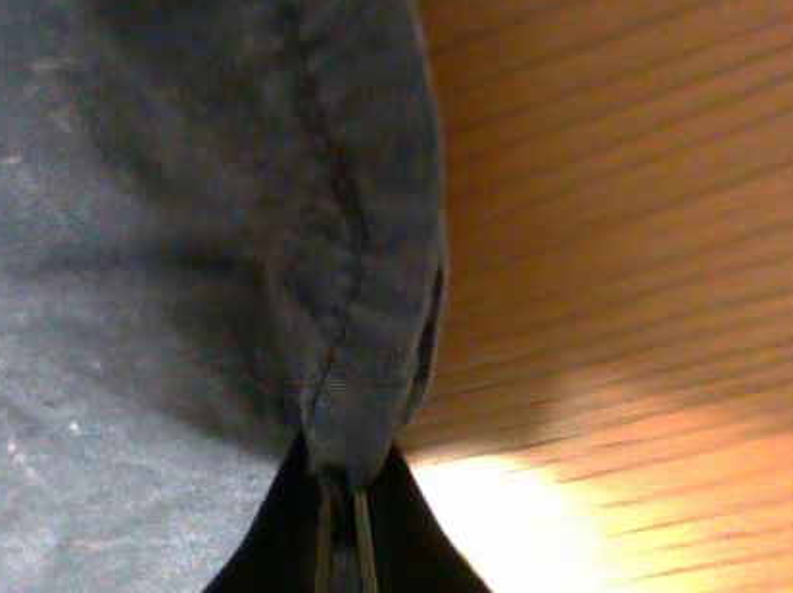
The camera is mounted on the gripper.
> In the robot's wrist image, does the tool tip move up or down to aim at the navy fabric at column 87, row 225?
Up
> How far should you strafe to line up with the navy fabric?
Left 3.6 cm
